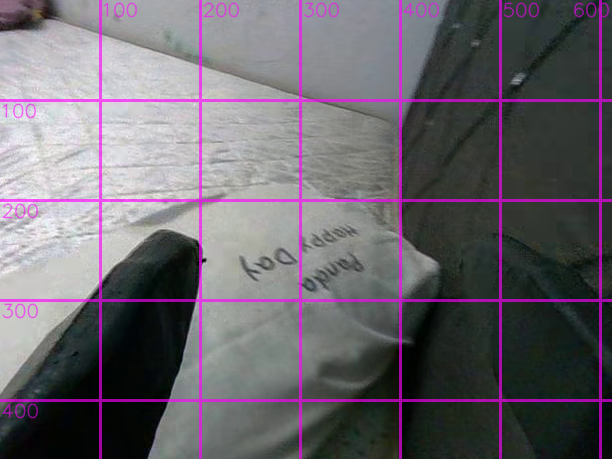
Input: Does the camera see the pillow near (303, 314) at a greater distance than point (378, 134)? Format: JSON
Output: {"result": false}
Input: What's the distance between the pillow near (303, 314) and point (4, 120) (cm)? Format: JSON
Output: {"result_cm": 78.3}
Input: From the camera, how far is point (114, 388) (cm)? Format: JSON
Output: {"result_cm": 6.2}
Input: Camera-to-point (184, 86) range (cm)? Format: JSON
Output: {"result_cm": 114.2}
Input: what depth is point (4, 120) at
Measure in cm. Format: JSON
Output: {"result_cm": 78.4}
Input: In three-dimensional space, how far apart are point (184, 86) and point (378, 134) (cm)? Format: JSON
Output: {"result_cm": 57.2}
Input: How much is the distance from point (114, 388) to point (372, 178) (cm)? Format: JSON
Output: {"result_cm": 92.1}
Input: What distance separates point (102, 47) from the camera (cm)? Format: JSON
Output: {"result_cm": 124.4}
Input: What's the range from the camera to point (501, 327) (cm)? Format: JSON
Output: {"result_cm": 8.8}
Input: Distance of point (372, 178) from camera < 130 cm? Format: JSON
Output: {"result": true}
